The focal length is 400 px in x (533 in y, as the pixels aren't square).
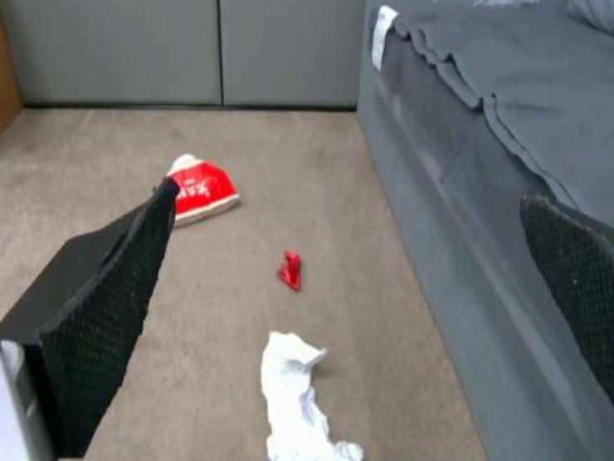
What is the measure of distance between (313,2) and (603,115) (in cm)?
81.0

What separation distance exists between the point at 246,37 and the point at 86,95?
45.8cm

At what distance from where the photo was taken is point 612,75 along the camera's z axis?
53.1 cm

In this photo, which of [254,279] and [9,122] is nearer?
[254,279]

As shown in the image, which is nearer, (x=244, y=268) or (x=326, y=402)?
(x=326, y=402)

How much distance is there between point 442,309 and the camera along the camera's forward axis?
61.2cm

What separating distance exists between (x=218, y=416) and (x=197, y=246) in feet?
0.956

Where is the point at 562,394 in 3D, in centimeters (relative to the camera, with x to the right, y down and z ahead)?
(20.0, 9.7, 31.5)

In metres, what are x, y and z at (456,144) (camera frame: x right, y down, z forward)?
(0.178, -0.076, 0.476)

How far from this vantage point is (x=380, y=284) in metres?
0.715

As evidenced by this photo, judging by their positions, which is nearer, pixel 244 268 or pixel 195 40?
pixel 244 268

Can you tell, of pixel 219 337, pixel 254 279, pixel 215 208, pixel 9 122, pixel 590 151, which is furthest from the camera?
pixel 9 122

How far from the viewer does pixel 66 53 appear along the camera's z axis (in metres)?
1.084

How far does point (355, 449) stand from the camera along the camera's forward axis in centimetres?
49.5

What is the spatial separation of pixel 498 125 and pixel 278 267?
0.429 metres

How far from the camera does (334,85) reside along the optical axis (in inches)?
46.54

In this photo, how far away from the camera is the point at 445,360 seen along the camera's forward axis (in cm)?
60.5

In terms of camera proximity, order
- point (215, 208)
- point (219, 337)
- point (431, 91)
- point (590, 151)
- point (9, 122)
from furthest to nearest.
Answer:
point (9, 122) → point (215, 208) → point (219, 337) → point (431, 91) → point (590, 151)

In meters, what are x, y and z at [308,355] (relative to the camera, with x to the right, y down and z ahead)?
(0.003, 0.127, 0.560)

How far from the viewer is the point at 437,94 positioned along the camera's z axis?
522 millimetres

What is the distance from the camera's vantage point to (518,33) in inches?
26.31

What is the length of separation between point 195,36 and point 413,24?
64.9 centimetres

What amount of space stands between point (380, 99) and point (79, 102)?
0.834 m
